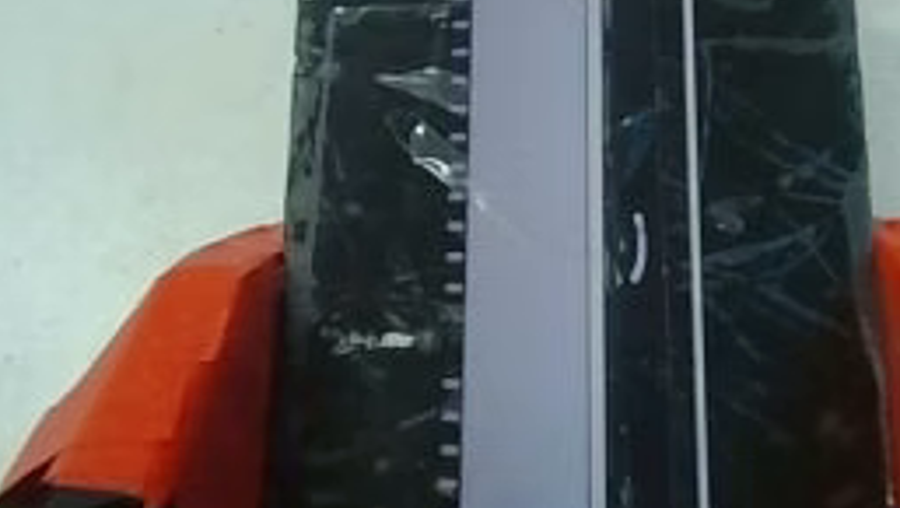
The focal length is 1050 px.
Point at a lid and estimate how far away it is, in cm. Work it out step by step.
Pixel: (583, 169)
Endpoints: (293, 183), (864, 197)
Span in pixels = sqrt((864 - 293)^2 + (197 - 183)^2) = 571 px
True span ≈ 6.1 cm
Depth = focal length * true span / span in pixels = 1050 * 6.1 / 571 = 11.2 cm
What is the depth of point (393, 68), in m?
0.116
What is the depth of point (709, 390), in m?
0.105
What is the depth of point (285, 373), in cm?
10.7
